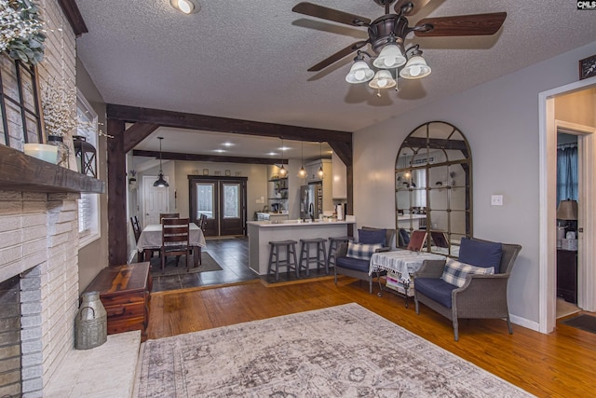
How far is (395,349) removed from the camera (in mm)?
2600

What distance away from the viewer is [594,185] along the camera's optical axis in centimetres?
347

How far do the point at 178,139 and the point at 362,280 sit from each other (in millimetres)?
4881

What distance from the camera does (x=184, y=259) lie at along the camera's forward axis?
634 cm

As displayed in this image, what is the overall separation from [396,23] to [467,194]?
8.70 feet

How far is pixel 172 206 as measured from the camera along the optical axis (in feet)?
30.5

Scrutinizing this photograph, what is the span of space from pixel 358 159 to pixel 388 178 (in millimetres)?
943

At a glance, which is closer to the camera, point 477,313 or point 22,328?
point 22,328

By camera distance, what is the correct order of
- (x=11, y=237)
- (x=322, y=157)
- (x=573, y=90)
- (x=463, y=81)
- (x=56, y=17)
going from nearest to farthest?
(x=11, y=237) → (x=56, y=17) → (x=573, y=90) → (x=463, y=81) → (x=322, y=157)

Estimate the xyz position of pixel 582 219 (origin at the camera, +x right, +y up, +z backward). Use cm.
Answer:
(343, -25, -358)

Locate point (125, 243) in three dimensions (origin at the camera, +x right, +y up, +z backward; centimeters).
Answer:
(-234, -61, -402)

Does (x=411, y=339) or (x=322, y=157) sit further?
(x=322, y=157)

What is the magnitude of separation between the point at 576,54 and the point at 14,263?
170 inches

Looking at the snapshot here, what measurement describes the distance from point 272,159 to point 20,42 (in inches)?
336

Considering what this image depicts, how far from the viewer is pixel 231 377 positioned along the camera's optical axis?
223cm

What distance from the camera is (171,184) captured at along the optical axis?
360 inches

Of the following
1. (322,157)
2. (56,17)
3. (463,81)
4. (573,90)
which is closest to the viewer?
(56,17)

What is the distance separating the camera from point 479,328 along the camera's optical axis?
3051 mm

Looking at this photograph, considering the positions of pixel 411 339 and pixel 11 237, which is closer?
pixel 11 237

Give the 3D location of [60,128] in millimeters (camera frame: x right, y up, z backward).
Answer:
(-1334, 398, -1668)

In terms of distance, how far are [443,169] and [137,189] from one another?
25.5 ft

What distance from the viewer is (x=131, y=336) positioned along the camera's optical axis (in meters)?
2.35

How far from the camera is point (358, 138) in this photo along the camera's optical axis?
18.5 ft
